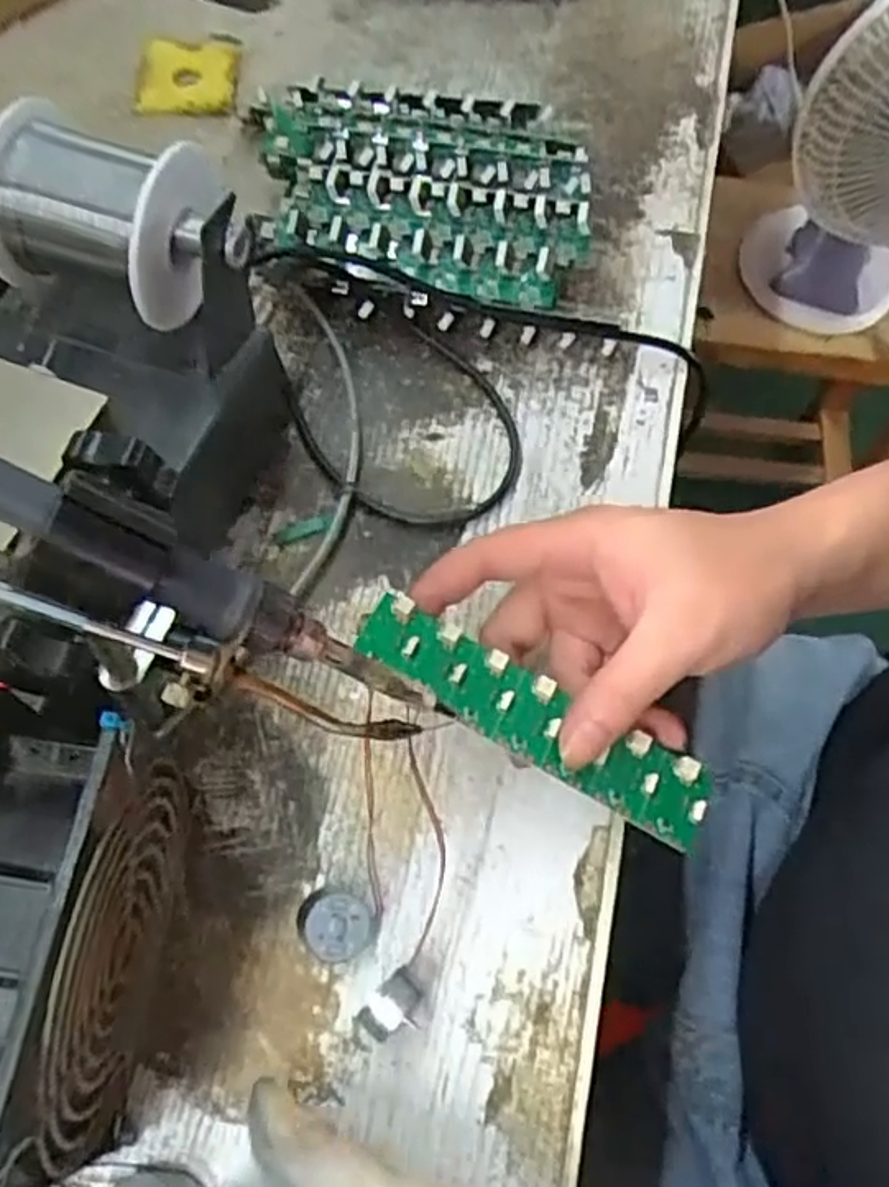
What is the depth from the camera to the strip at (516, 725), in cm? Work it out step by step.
Edges: (361, 622), (704, 815)
Actual size across the view ≈ 14.2 cm
Size in pixels = √((704 - 361)² + (815 - 622)²) = 394 px
Focal length ≈ 910 px
Depth = focal length · actual size / size in pixels = 910 · 14.2 / 394 = 32.8 cm
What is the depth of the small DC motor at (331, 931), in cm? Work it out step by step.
Edges: (296, 926), (376, 926)
Actual size across the view ≈ 2.9 cm
Size in pixels = 376 - 296 = 80 px
Depth = focal length · actual size / size in pixels = 910 · 2.9 / 80 = 33.0 cm
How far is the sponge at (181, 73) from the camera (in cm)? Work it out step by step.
Edges: (136, 77), (238, 77)
Actual size across the view ≈ 5.9 cm
Size in pixels = 238 - 136 = 102 px
Depth = focal length · actual size / size in pixels = 910 · 5.9 / 102 = 52.6 cm
